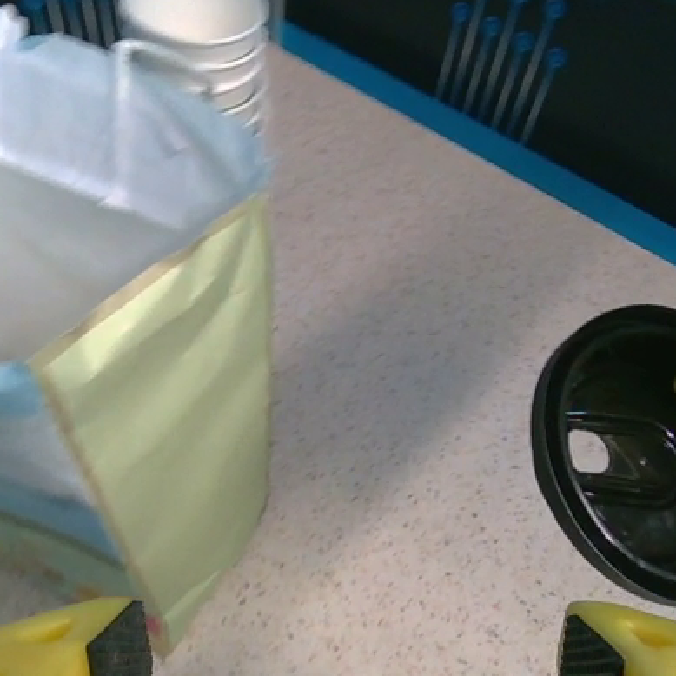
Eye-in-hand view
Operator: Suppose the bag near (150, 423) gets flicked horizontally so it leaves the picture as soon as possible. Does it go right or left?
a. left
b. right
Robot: a
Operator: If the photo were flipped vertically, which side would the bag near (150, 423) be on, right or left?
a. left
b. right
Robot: a
